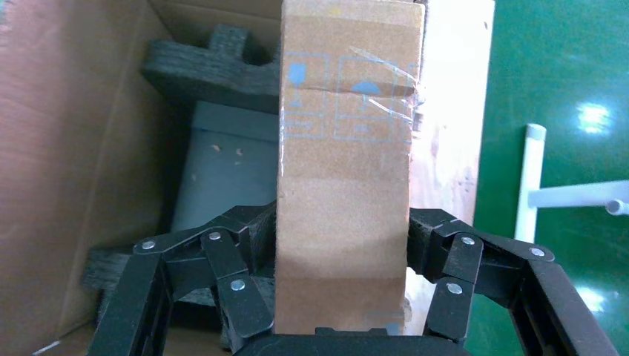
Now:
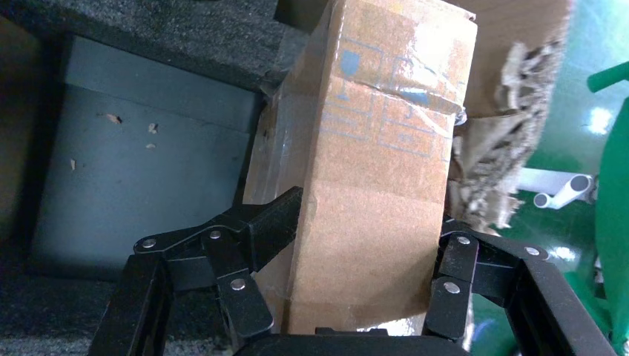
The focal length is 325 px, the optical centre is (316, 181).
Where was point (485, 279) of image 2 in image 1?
on the gripper
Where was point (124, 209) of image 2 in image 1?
[222, 206]
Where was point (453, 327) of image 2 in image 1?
on the gripper
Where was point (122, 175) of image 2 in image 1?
[221, 183]
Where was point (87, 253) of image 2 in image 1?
hidden
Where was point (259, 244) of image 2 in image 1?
on the gripper
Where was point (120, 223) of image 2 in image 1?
hidden
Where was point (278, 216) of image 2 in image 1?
moved
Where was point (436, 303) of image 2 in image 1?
on the gripper
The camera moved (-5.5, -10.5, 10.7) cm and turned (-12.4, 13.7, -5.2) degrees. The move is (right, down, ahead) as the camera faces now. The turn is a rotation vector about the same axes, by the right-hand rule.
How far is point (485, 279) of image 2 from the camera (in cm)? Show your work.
Same point in image 1: it moves with the camera, so can't triangulate
Depth by eye ≈ 10.6 cm
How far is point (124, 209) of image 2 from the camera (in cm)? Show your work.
Same point in image 1: (222, 206)
Lens distortion: small
With the camera's turn undone = (222, 206) rotated by (12.4, -13.7, 5.2) degrees = (129, 120)
Parallax in y = 120 − 209 = -89 px
Pixels from centre = 120 − 181 = -61 px
Depth = (focal length × move down − pixels from centre × move ahead) ÷ parallax = (325 × (-10.5) − (-61) × 10.7) ÷ (-89) = (-3412.5 − (-652.7)) ÷ (-89) = -2759.8 ÷ (-89) = 31.0 cm
